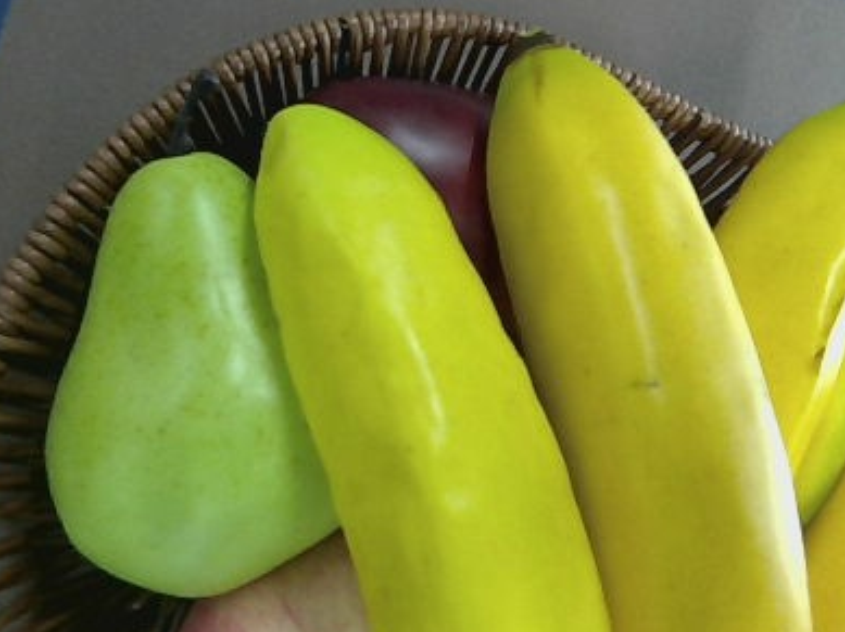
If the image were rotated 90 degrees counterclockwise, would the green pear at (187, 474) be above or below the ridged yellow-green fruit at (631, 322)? Below.
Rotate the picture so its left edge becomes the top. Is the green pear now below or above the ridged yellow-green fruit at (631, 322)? Above.
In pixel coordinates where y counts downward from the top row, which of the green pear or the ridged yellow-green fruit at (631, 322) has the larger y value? The green pear.
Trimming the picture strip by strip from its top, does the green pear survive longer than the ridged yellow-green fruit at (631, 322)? Yes.
